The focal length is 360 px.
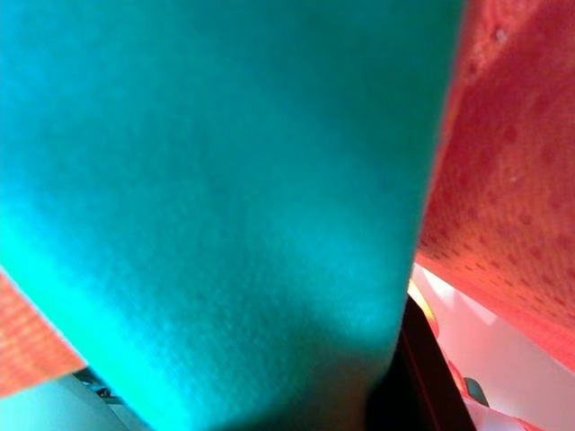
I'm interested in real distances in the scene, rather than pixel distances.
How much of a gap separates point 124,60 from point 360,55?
2.7 centimetres

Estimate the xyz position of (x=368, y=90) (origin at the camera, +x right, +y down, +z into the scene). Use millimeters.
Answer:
(11, -16, 45)

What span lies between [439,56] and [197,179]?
36 mm

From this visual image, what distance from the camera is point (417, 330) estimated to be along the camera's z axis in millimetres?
69

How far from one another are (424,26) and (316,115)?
16mm

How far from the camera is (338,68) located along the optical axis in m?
0.043

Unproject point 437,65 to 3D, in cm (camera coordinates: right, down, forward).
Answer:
(2.1, -2.1, 4.8)

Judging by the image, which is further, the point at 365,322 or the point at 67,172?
the point at 365,322

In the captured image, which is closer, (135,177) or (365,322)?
(135,177)

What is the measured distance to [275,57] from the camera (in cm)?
4.0

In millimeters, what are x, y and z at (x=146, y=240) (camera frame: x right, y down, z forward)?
(-16, 3, 41)

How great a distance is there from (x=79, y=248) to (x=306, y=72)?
0.032 m

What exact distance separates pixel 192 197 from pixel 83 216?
12 mm

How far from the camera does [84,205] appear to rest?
36mm

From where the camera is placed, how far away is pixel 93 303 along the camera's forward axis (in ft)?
0.134

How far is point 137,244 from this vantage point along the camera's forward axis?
40 millimetres

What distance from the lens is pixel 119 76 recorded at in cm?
3.2

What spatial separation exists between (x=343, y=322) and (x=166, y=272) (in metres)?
0.030

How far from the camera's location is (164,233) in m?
0.041

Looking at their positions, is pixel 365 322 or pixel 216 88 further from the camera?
pixel 365 322

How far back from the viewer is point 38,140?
30mm
